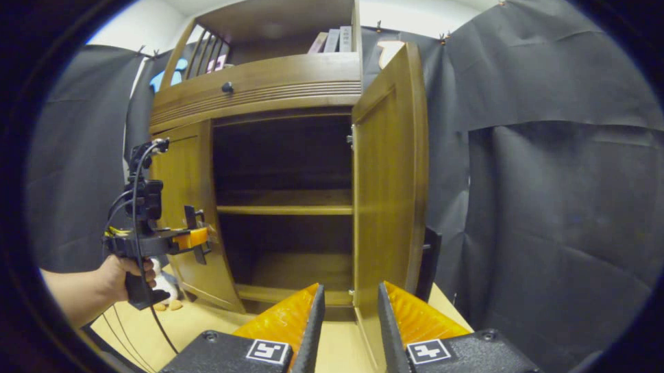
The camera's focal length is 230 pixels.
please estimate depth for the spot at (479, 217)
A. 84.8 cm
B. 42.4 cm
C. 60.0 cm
A
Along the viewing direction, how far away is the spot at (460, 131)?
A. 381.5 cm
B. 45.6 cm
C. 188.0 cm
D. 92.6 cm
D
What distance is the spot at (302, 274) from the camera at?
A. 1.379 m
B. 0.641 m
B
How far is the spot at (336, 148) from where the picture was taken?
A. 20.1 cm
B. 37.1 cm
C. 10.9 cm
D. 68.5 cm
D
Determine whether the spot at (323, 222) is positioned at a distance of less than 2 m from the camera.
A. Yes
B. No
A
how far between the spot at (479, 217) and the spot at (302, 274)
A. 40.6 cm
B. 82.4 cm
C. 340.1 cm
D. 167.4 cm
B
